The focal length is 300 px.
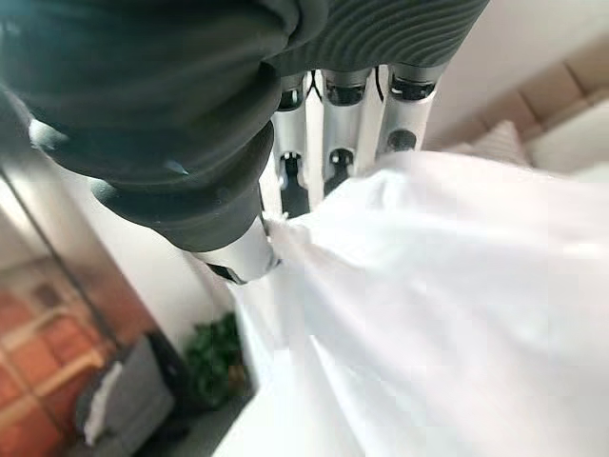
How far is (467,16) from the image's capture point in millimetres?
77

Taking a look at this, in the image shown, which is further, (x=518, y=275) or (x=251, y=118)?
(x=518, y=275)

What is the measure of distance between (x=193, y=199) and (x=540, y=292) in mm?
156

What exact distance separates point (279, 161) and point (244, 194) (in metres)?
0.068

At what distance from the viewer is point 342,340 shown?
0.399 ft

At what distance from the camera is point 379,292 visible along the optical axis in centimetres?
13.6

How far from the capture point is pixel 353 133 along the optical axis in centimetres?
13.4

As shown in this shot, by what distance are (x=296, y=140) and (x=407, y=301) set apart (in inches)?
3.51

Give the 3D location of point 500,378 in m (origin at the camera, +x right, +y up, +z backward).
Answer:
(0.085, -0.055, -0.123)

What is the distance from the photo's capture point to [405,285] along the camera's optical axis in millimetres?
140

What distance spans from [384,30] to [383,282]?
0.097 meters

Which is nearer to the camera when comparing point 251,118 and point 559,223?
point 251,118

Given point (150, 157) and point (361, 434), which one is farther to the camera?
point (361, 434)

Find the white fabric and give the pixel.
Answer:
(448, 296)

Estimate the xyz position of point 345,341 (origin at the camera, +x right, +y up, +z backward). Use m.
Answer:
(0.022, -0.040, -0.122)

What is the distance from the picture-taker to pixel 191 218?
79mm

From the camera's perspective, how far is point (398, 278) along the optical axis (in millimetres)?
141

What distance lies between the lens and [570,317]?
0.436 ft
